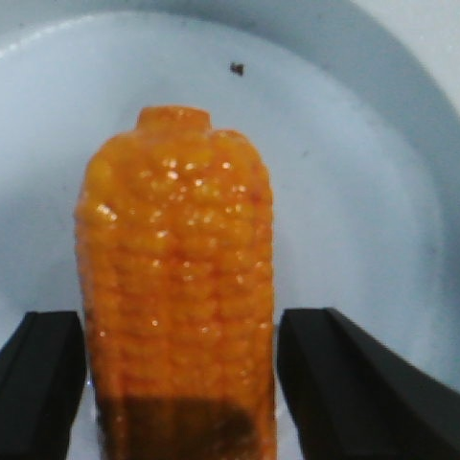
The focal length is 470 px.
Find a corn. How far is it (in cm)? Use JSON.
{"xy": [174, 208], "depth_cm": 9.1}
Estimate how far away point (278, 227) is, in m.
0.13
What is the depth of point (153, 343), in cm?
9.5
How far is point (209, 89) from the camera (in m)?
0.13
